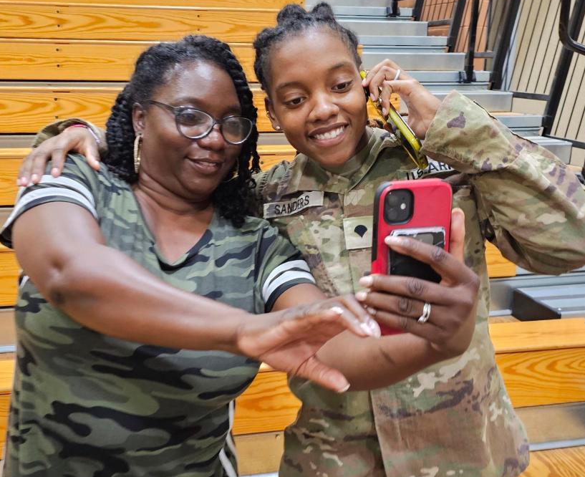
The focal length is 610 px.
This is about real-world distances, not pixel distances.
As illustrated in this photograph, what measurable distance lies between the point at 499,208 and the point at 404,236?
11.2 inches

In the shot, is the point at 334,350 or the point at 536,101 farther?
the point at 536,101

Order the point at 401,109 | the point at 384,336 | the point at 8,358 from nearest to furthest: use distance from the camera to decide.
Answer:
the point at 384,336 < the point at 8,358 < the point at 401,109

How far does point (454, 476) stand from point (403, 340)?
1.00ft

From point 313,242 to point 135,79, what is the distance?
33 centimetres

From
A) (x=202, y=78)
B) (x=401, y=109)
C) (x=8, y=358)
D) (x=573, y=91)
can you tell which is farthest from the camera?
(x=573, y=91)

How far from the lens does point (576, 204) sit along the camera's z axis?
2.48 feet

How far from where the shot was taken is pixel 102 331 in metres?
0.56

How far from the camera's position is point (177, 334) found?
54 centimetres

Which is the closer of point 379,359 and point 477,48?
point 379,359

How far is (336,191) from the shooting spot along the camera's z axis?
86cm

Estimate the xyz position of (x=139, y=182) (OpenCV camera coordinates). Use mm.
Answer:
(-204, -75, 816)

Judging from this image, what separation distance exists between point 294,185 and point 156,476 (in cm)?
43

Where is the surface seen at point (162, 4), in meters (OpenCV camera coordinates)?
(-0.65, -1.17, 3.05)

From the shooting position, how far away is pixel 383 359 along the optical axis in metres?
0.63

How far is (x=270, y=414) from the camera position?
1.50 m

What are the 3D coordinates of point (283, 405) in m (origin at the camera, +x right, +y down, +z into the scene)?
(-0.02, 0.41, 1.51)

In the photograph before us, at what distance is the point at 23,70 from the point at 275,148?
116cm

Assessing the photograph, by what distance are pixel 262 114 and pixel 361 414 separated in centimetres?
174

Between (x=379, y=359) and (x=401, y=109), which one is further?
(x=401, y=109)

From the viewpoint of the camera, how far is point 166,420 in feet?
2.31

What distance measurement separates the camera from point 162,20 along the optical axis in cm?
277

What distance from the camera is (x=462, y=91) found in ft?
10.3
